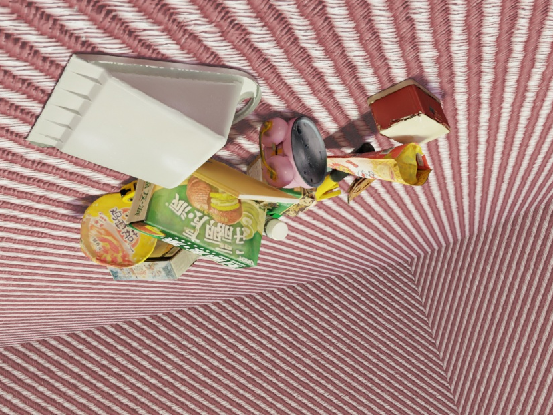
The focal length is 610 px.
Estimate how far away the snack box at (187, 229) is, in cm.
103.2
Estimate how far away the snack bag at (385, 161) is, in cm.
111.0
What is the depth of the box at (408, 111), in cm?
103.7
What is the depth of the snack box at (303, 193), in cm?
113.7
